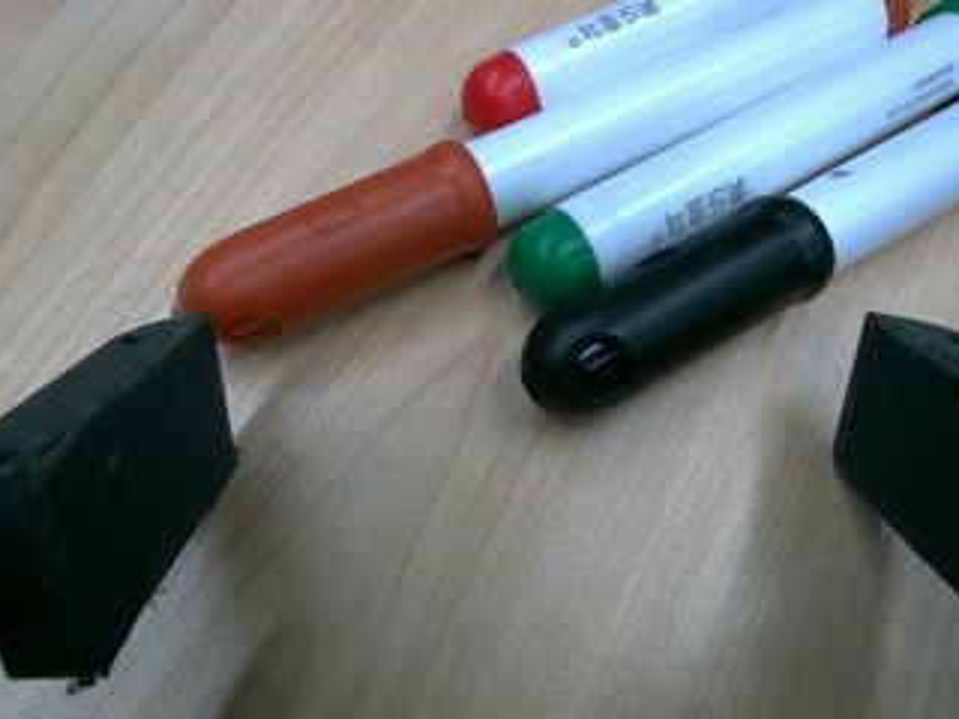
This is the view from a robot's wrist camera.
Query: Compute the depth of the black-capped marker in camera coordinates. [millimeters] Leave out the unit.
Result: 88
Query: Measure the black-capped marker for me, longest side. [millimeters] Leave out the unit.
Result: 48
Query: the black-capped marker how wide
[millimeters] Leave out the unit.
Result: 14
